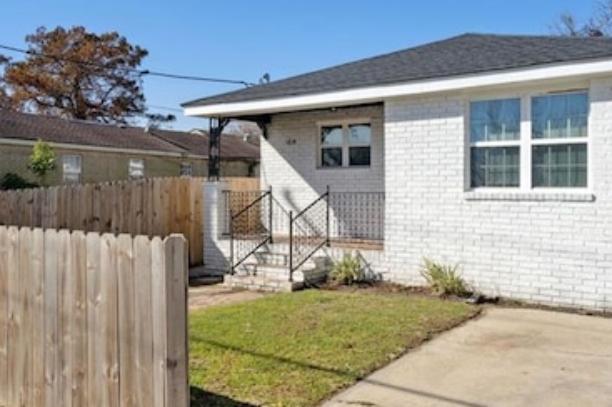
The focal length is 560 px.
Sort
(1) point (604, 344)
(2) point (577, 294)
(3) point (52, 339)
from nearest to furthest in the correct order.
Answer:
1. (3) point (52, 339)
2. (1) point (604, 344)
3. (2) point (577, 294)

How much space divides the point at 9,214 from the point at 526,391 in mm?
8060

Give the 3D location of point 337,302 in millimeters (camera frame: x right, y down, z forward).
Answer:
(437, 1396, 7934)

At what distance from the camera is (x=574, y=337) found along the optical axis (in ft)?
20.8

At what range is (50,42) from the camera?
127 ft

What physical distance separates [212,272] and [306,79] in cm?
438

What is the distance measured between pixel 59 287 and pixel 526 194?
677 cm

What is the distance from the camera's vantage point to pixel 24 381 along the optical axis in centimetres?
378

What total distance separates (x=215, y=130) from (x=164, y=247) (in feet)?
32.5

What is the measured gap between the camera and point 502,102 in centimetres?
856

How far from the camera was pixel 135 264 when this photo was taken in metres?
3.14

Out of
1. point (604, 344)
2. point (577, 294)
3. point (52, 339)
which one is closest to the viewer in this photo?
point (52, 339)

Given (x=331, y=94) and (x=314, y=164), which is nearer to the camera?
(x=331, y=94)

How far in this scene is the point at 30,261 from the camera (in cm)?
376

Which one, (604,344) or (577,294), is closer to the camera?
(604,344)

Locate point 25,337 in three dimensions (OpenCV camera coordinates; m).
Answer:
(-1.92, 0.92, 3.76)

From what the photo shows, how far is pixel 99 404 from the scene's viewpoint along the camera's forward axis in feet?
10.8

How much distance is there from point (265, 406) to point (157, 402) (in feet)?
4.23

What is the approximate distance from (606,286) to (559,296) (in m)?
0.61

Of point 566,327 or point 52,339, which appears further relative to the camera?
point 566,327

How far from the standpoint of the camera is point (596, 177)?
25.5 feet

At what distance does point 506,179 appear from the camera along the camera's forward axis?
856cm

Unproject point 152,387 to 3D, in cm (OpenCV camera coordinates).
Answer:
(-84, 100, 302)
